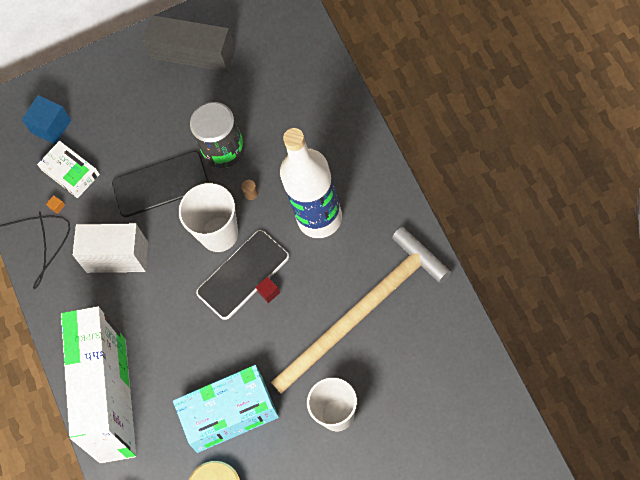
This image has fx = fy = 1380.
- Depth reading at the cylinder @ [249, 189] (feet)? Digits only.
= 7.6
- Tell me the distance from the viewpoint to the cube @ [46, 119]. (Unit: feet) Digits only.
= 7.8
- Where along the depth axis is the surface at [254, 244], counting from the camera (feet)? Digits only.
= 7.5
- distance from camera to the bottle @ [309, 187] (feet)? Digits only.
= 7.0
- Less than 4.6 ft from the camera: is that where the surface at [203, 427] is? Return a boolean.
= false
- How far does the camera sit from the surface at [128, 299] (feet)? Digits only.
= 7.6
